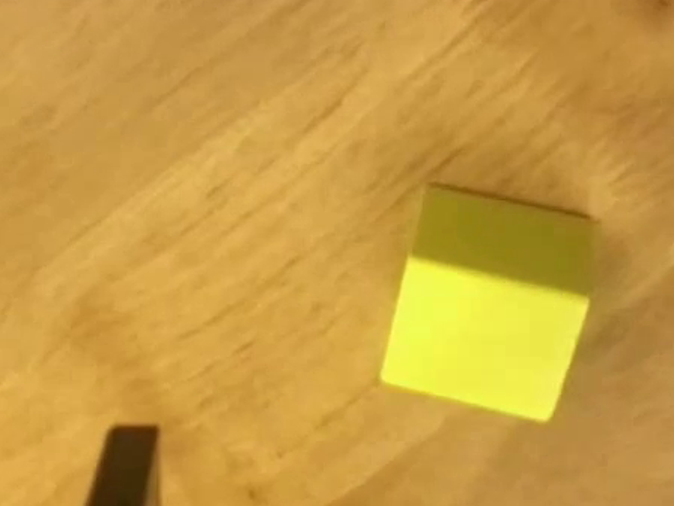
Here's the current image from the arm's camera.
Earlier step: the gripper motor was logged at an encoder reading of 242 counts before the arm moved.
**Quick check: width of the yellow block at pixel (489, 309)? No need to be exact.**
4 cm

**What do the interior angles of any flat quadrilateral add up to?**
They add up to 360 degrees.

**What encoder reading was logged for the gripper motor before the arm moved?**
242 counts

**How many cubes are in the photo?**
One

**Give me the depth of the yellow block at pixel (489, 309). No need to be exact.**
21 cm

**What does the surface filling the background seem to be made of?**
It seems to be made of wood.

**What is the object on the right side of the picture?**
A yellow block

